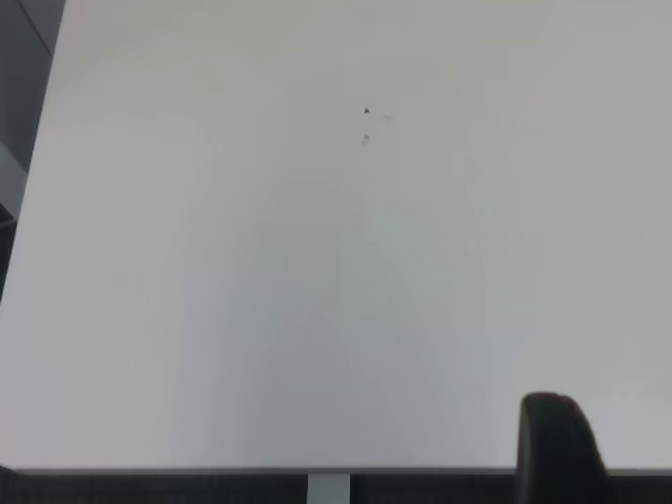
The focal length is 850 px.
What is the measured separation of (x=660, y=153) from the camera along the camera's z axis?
547mm

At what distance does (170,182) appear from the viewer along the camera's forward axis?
0.574m

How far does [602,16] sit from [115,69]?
1.131 feet

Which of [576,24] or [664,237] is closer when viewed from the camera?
[664,237]

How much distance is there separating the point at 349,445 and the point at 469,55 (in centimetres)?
28.4

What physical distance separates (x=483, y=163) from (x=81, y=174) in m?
0.266

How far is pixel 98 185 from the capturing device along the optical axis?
579 millimetres

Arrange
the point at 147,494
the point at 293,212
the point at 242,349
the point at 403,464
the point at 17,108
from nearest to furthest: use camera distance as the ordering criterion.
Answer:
the point at 403,464
the point at 242,349
the point at 293,212
the point at 17,108
the point at 147,494

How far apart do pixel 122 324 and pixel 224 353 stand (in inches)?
2.64

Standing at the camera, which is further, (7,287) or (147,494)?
(147,494)

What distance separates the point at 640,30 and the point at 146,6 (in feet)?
1.162

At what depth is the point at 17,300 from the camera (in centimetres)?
54.7

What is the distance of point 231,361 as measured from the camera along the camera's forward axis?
20.27 inches

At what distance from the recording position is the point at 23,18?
0.827m

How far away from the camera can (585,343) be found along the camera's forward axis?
0.497 meters

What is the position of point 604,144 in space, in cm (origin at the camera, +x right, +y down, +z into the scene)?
(17.5, -7.0, 55.4)

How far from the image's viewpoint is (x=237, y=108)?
23.44 inches

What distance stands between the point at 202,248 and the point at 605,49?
30.5 cm

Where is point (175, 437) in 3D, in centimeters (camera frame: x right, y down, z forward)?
(-9.1, 10.7, 49.8)

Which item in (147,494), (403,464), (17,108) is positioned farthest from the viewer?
(147,494)

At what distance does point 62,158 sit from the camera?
59.1cm

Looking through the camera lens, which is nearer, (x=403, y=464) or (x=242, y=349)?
(x=403, y=464)

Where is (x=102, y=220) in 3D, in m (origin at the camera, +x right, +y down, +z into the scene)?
(-0.150, -0.020, 0.566)
